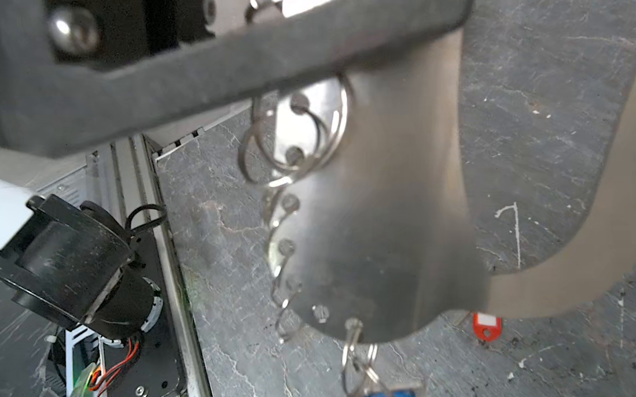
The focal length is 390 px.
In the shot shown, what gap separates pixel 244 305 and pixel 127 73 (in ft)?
1.13

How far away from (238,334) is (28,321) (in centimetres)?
26.1

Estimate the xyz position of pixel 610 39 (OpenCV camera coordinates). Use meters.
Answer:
(0.361, -0.183, 0.481)

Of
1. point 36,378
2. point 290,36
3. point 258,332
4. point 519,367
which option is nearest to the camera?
point 290,36

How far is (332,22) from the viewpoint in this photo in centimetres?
6.4

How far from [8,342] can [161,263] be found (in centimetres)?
18.3

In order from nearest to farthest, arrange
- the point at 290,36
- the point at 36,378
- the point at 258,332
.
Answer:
the point at 290,36 → the point at 258,332 → the point at 36,378

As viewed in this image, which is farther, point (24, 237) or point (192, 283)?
point (192, 283)

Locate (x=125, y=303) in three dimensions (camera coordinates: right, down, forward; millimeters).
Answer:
(-177, 92, 360)

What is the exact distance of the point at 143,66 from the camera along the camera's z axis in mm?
68

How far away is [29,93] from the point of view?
0.220 feet

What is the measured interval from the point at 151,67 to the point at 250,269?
0.36m

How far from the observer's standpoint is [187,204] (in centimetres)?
50.0

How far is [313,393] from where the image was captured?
0.32 metres

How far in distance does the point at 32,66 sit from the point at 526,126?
1.523 ft

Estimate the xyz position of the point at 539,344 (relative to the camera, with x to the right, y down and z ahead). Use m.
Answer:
(0.175, 0.109, 0.296)

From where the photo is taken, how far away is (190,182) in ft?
1.72

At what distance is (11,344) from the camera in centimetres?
43.0

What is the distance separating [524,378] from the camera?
28.5 centimetres

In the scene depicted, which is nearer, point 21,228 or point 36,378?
point 21,228

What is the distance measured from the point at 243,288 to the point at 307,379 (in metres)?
0.12

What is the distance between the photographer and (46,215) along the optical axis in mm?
308
